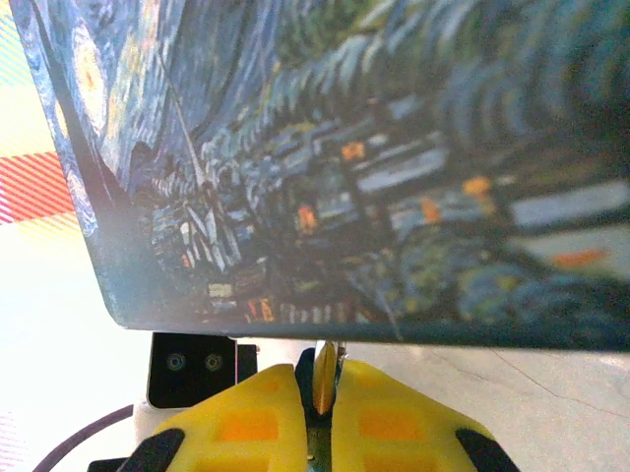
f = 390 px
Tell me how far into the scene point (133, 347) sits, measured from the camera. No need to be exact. approximately 25 inches
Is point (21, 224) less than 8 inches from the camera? nope
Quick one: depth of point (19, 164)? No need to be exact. approximately 21 inches
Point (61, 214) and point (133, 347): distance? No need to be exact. approximately 9 inches
